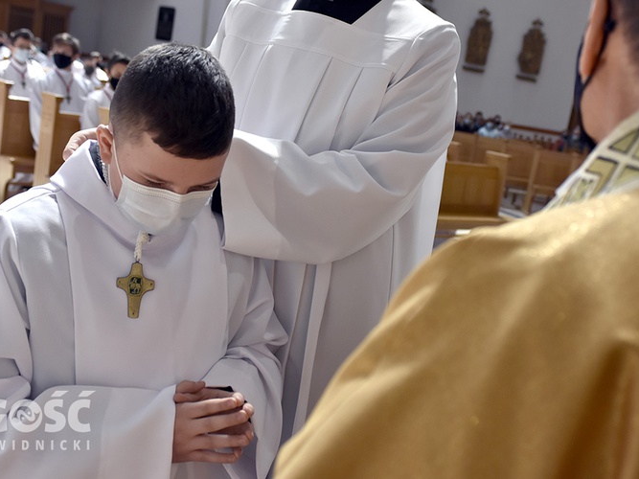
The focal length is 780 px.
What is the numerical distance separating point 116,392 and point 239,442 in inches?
11.7

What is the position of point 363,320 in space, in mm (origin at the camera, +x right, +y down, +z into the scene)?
(124, 227, 2180)

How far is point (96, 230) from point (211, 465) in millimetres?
631

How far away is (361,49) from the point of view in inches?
86.3

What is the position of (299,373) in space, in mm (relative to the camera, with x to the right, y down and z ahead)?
(-56, 369, 2142)

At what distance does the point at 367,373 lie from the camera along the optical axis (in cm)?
76

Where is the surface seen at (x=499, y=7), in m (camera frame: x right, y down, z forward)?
(4.63, -5.98, 20.03)

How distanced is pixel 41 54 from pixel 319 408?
17.2m

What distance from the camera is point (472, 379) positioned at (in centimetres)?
69

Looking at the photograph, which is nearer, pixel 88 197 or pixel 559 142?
pixel 88 197

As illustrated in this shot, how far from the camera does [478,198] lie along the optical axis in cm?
716

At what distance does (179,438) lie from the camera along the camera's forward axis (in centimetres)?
169

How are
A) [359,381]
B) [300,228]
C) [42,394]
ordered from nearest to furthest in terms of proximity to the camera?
[359,381] < [42,394] < [300,228]

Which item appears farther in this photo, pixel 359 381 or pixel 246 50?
pixel 246 50

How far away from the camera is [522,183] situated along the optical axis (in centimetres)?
1320

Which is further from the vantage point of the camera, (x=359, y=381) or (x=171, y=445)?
(x=171, y=445)

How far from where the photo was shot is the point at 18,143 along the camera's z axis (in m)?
7.89

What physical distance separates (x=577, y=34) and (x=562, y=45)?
43cm

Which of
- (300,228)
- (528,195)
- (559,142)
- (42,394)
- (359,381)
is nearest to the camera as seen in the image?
(359,381)

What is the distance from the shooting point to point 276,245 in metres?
1.95

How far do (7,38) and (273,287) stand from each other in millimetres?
17472

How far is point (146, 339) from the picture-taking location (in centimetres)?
181

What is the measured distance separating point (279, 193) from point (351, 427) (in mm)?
1274
